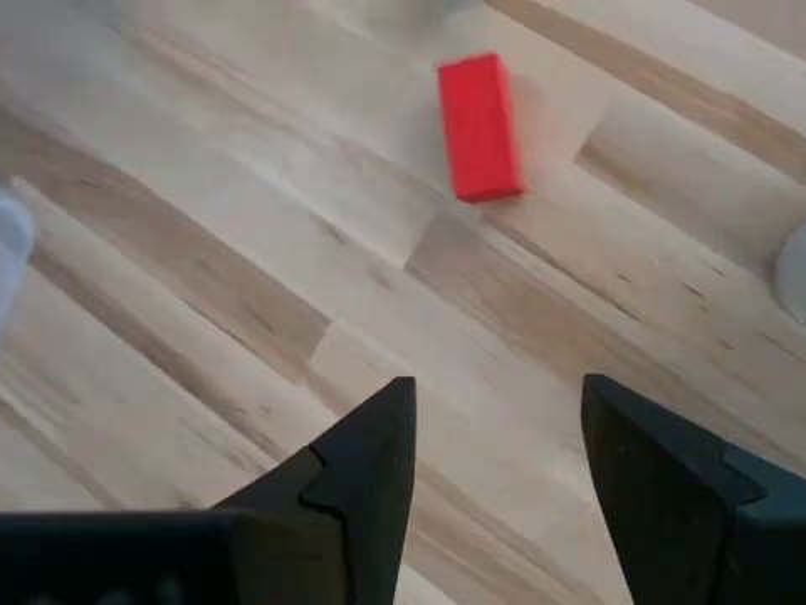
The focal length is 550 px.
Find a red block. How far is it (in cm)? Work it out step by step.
Pixel: (477, 128)
Edge pixels: (443, 133), (514, 122)
Size in pixels = √((514 − 443)² + (133 − 122)²) = 72 px
Real size ≈ 3.2 cm
Depth = focal length × real size ÷ size in pixels = 550 × 3.2 ÷ 72 = 24.4 cm
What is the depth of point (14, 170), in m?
0.343
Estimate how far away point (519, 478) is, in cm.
27.9
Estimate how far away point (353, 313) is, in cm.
29.5
